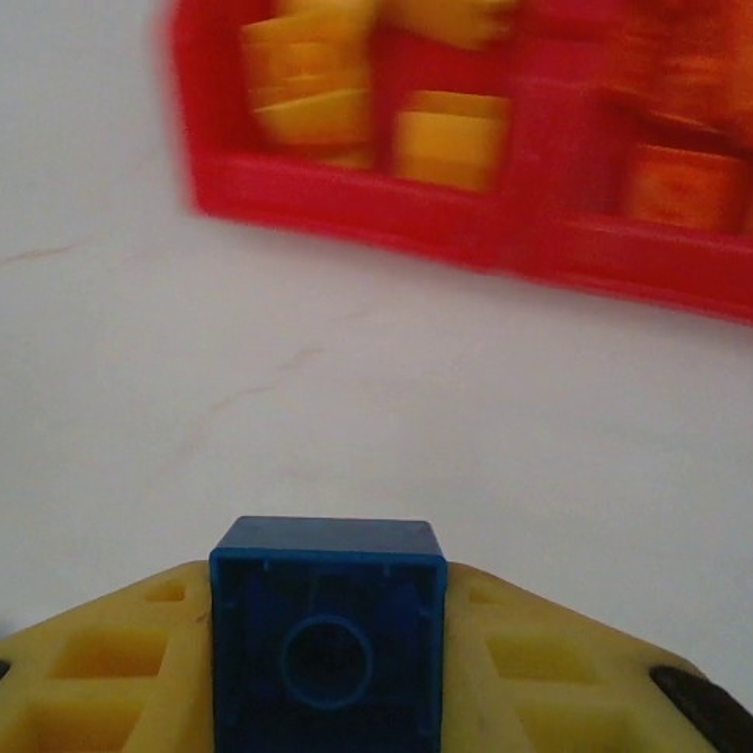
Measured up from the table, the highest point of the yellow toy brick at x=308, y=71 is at 2.2 inches.
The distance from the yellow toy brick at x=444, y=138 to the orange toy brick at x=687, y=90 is 3.2 inches.
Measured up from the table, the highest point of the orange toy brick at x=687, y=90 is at 1.8 inches.
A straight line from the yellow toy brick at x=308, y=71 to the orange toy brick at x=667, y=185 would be 5.2 inches long.
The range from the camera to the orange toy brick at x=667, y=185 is 8.6 inches.
